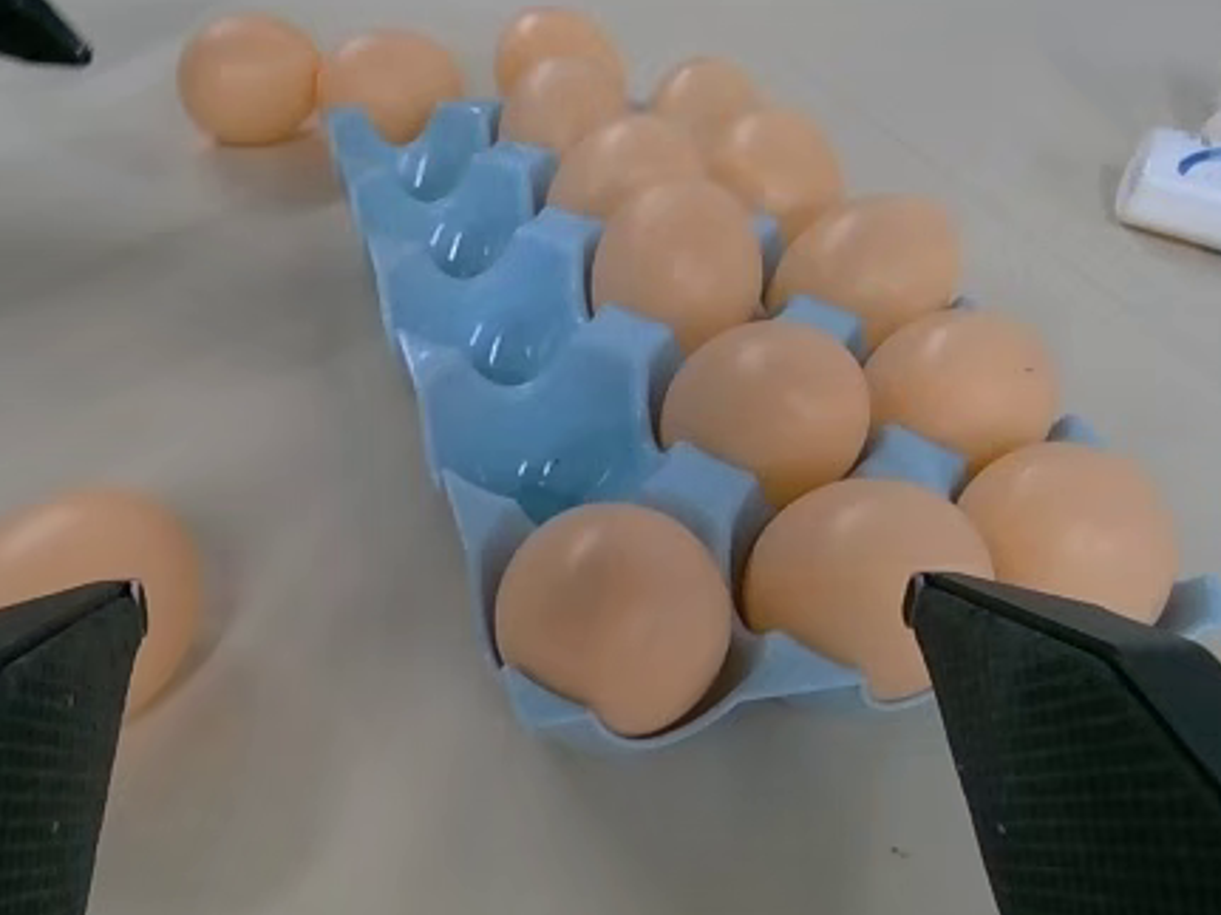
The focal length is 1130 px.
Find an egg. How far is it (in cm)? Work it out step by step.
Position in the image: (610, 604)
Opposite edges: (522, 547), (717, 673)
Size in pixels = sqrt((717 - 522)**2 + (673 - 547)**2) = 232 px
True size ~ 4.0 cm
Distance = focal length * true size / size in pixels = 1130 * 4.0 / 232 = 19.5 cm
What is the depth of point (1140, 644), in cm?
7.6
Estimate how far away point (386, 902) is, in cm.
18.2
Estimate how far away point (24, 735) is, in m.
0.075
